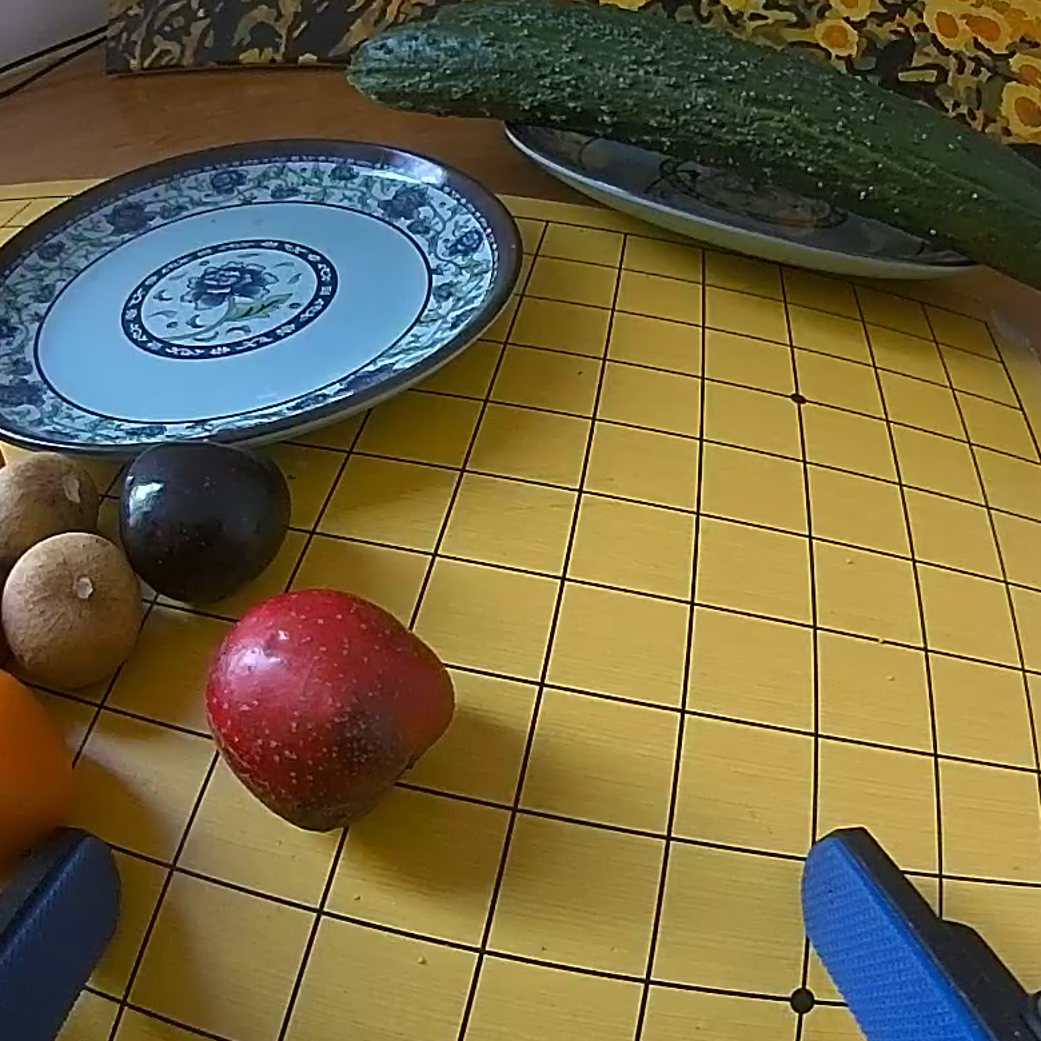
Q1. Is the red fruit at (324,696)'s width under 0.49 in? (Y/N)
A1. N

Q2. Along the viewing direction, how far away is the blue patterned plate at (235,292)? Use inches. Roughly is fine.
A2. 8 in

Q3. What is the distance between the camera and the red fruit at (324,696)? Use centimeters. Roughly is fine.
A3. 10 cm

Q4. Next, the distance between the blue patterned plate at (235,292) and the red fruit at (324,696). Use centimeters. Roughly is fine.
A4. 14 cm

